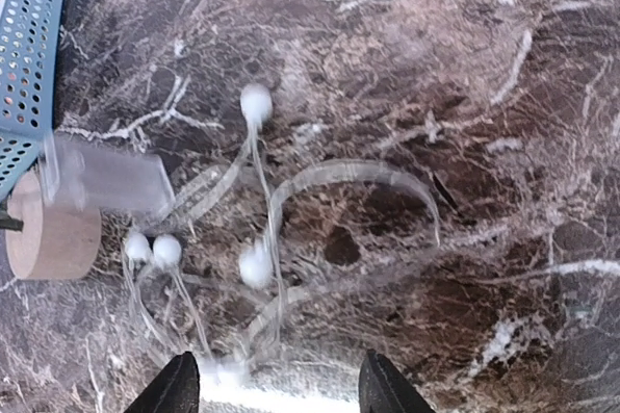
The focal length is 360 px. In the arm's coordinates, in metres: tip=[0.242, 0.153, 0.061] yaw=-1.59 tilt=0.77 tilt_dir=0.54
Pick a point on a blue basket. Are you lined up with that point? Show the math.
Blue basket: at (3, 84)
Going straight down, the gripper lands at: (339, 335)
Offset right in the image: about -0.277 m
Offset up in the image: about 0.177 m
Image right, in the arm's axes = (cos(yaw), sin(yaw)) = (cos(-1.59), sin(-1.59)) = (-0.019, -1.000)
Image up, in the arm's axes = (-sin(yaw), cos(yaw)) = (1.000, -0.019)
Move = offset right * image right + offset up * image up = -0.277 * (-0.019, -1.000) + 0.177 * (1.000, -0.019) = (0.182, 0.274) m
Target = tip + move = (0.242, 0.153) + (0.182, 0.274) = (0.424, 0.427) m
Length of the move = sqrt(0.182^2 + 0.274^2) = 0.329 m
Lined up (within 0.02 m)? 0.329 >= 0.02, so no
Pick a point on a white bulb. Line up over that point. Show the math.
White bulb: at (256, 95)
Going straight down, the gripper lands at: (339, 335)
Offset right in the image: about -0.041 m
Offset up in the image: about 0.117 m
Image right, in the arm's axes = (cos(yaw), sin(yaw)) = (cos(-1.59), sin(-1.59)) = (-0.019, -1.000)
Image up, in the arm's axes = (-sin(yaw), cos(yaw)) = (1.000, -0.019)
Move = offset right * image right + offset up * image up = -0.041 * (-0.019, -1.000) + 0.117 * (1.000, -0.019) = (0.118, 0.039) m
Target = tip + move = (0.242, 0.153) + (0.118, 0.039) = (0.360, 0.192) m
Length of the move = sqrt(0.118^2 + 0.039^2) = 0.124 m
Lined up before the move (within 0.02 m)? 0.124 >= 0.02, so no
